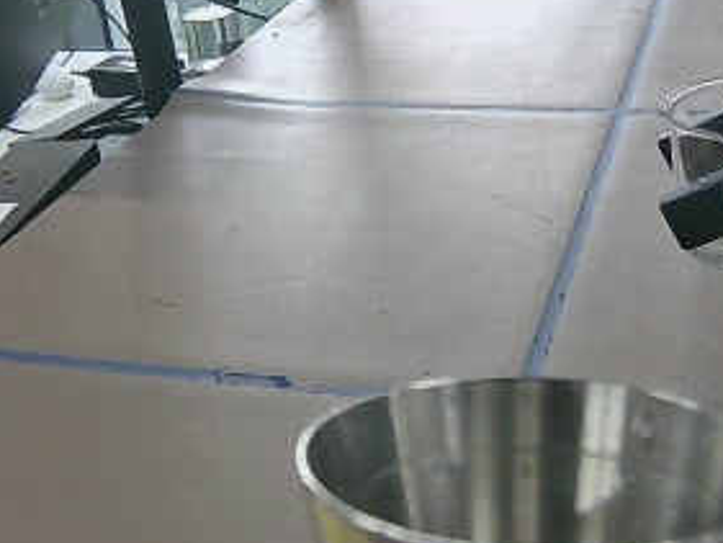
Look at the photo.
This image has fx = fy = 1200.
Q1. Not the pixel distance, the real one: how far is the spot at (x=189, y=99) from the spot at (x=688, y=168)?
A1. 70.8 centimetres.

Q2. Of the spot at (x=631, y=6) and the spot at (x=11, y=415), which one is farther from the camera?
A2. The spot at (x=631, y=6).

Q3. Please report how much more distance separates the camera from the spot at (x=189, y=99) than from the spot at (x=688, y=168).
A3. 64.0 centimetres.

Q4. Does the spot at (x=636, y=150) sit beyond the 200 centimetres mark from the camera?
A4. Nope.

